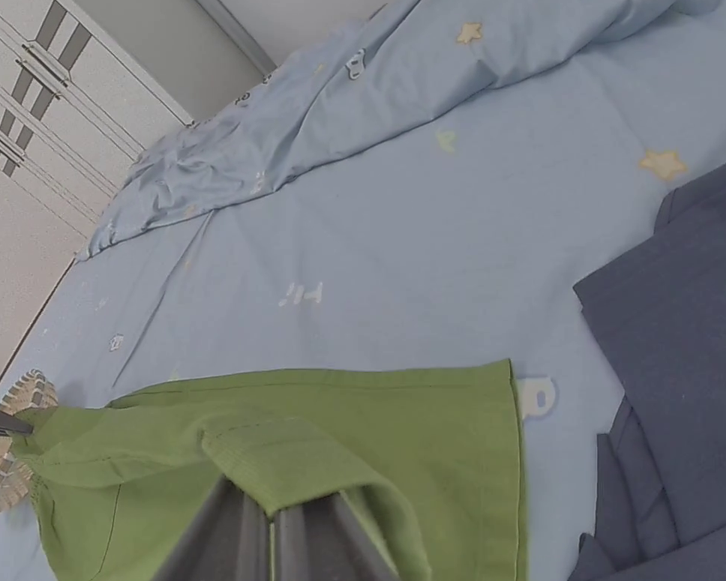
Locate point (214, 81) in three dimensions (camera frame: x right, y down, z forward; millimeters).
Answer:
(-536, -799, 1271)

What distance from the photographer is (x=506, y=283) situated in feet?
0.943

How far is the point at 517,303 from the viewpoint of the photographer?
27.4 cm

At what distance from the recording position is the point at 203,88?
1.227 meters

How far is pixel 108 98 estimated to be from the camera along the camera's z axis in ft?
3.680

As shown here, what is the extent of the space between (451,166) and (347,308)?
180 mm

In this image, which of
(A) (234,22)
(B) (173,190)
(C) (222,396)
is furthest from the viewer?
(A) (234,22)

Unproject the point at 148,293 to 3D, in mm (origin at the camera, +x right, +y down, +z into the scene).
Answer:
(-375, 10, 614)

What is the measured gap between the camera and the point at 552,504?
19.4cm

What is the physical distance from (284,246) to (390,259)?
160mm

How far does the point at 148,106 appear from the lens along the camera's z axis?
1.151 meters

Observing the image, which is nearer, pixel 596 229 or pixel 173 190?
pixel 596 229

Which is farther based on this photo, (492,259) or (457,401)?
(492,259)

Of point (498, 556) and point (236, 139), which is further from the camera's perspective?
point (236, 139)

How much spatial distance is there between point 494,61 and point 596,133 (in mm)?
155

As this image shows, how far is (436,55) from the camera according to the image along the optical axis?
0.435m

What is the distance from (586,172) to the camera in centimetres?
29.9

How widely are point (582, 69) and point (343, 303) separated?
349 mm

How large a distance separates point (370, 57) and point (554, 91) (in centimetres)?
28.1

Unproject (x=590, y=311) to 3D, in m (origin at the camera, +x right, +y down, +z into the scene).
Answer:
(0.143, 0.015, 0.237)

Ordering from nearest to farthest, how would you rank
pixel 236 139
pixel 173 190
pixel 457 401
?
pixel 457 401, pixel 236 139, pixel 173 190

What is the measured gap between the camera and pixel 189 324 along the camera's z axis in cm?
48.2

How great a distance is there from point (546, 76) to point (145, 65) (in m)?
1.222
